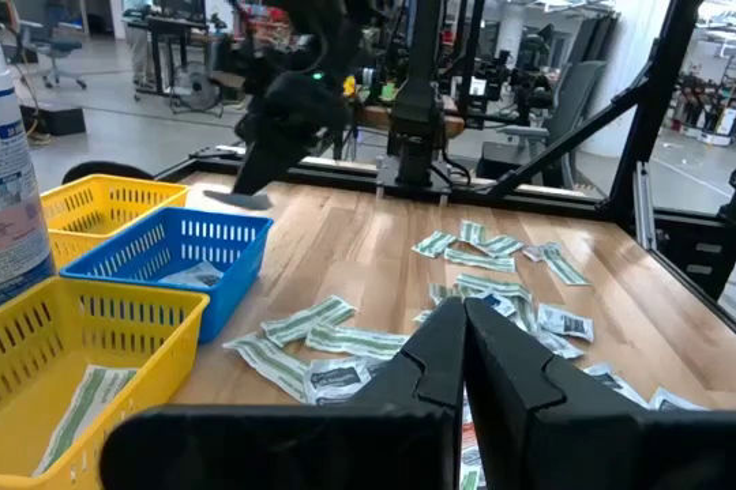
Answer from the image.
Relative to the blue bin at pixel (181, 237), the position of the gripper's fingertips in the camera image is lower.
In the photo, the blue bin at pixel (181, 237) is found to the left of the gripper.
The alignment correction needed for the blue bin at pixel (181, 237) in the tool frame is 10.2 inches to the left and 3.4 inches down.
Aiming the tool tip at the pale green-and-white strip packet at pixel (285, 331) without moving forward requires 5.1 inches to the left and 5.5 inches down.
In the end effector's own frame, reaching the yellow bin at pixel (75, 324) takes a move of 10.3 inches to the left, 4.1 inches down and 7.1 inches forward.
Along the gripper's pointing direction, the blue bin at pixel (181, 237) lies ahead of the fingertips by 13.0 inches.
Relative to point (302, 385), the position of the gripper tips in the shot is higher.
